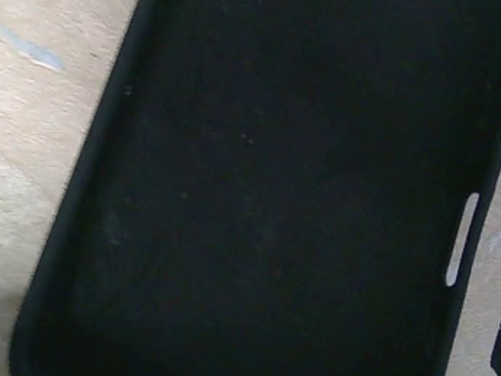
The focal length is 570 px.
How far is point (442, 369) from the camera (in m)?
0.12
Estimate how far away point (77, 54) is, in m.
0.11
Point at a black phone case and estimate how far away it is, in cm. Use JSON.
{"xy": [240, 312], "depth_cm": 10.8}
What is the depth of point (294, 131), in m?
0.11
